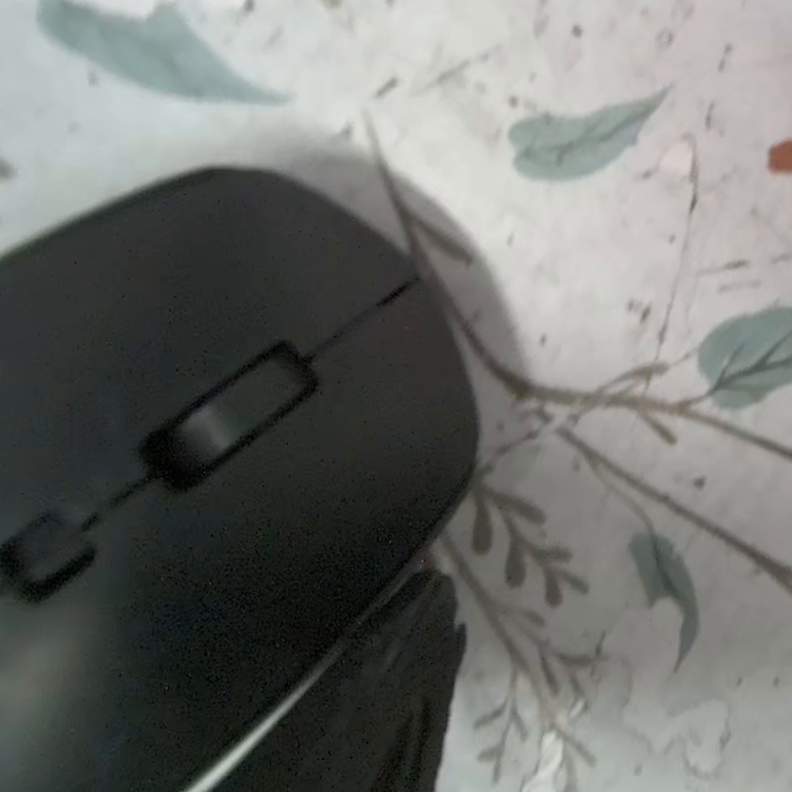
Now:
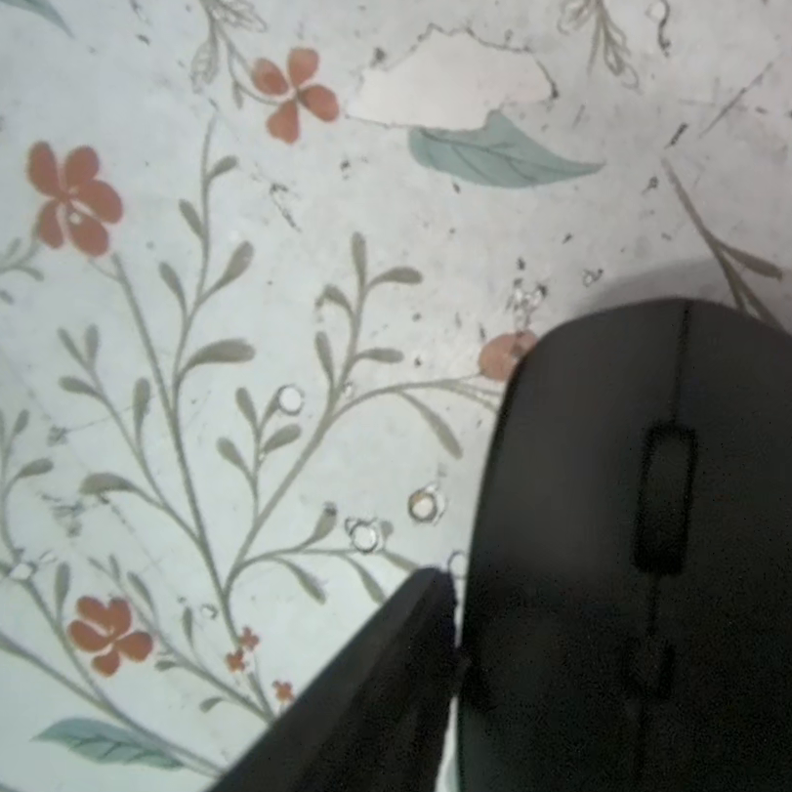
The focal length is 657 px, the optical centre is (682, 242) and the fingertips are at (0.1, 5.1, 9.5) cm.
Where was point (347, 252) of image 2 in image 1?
out of view
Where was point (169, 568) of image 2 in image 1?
out of view
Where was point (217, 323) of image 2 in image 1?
out of view
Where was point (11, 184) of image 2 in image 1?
out of view
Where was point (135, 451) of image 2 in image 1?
out of view
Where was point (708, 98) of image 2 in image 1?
[427, 60]
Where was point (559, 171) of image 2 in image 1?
[235, 92]
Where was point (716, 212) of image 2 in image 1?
[412, 179]
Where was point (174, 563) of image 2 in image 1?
out of view
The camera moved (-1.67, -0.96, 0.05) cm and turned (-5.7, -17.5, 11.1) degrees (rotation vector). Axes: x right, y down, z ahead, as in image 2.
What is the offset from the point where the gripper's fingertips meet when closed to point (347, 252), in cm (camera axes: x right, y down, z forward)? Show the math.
In image 1: out of view, so can't triangulate
Estimated depth ≈ 11.2 cm
Right of the camera = (x − centre x) × depth / focal length = (347 − 682) × 11.2 / 657 = -5.7 cm
Down from the camera = (y − centre y) × depth / focal length = (252 − 242) × 11.2 / 657 = 0.2 cm
Offset = (right, down, depth) − fingertips = (-5.7, 0.2, 11.2) − (0.1, 5.1, 9.5) = (-5.8, -4.9, 1.7) cm
If I closed now, would that point be between the fingertips? no
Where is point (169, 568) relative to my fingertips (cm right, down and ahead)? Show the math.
In image 1: out of view, so can't triangulate
Estimated depth ≈ 12.2 cm
Right of the camera ≈ -9.6 cm
Down from the camera ≈ 5.7 cm
Offset = (right, down, depth) − fingertips = (-9.6, 5.7, 12.2) − (0.1, 5.1, 9.5) = (-9.7, 0.6, 2.7) cm
If I closed now, would that point be between the fingertips? no
